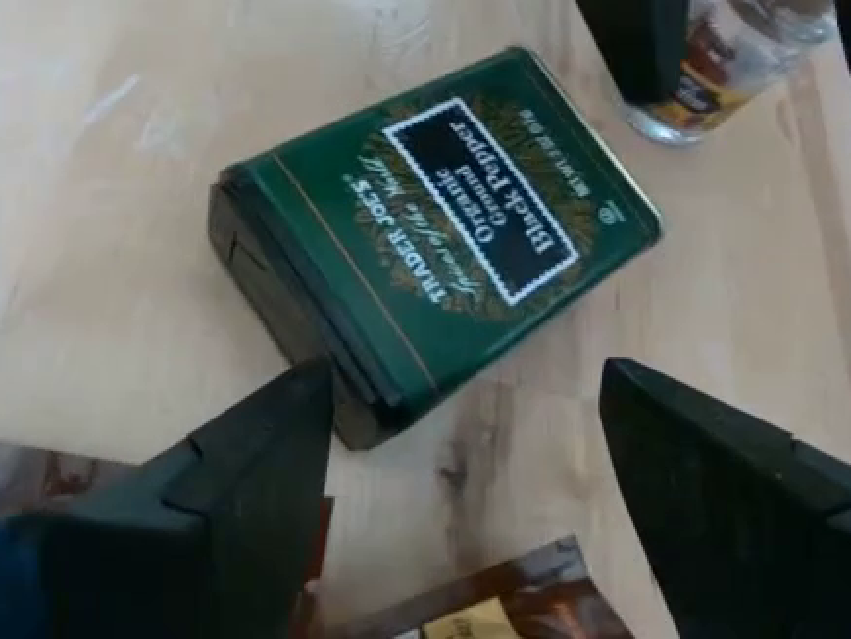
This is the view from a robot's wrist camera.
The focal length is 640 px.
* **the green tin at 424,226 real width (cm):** 5
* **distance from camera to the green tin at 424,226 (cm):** 12
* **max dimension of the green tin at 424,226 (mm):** 83
